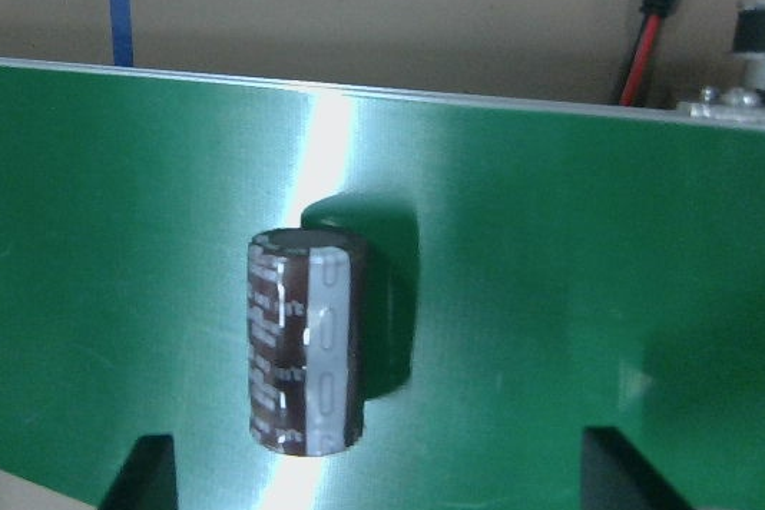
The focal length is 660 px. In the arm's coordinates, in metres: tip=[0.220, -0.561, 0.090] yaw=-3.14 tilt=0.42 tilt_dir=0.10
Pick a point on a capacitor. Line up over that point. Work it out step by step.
Capacitor: at (302, 271)
Spot straight below the gripper: (399, 410)
Gap right in the picture ≈ -0.015 m
Gap up in the picture ≈ 0.043 m
Picture right, in the arm's axes = (cos(yaw), sin(yaw)) = (cos(-3.14), sin(-3.14)) = (-1.000, -0.002)
Picture up, in the arm's axes = (-sin(yaw), cos(yaw)) = (0.002, -1.000)
Move = gap right × picture right + gap up × picture up = -0.015 × (-1.000, -0.002) + 0.043 × (0.002, -1.000) = (0.015, -0.043) m
Goal = tip + move = (0.220, -0.561) + (0.015, -0.043) = (0.235, -0.604) m
Distance to move = √(0.015² + (-0.043)²) = 0.046 m
Lined up before the move (within 0.02 m)? 0.046 ≥ 0.02, so no
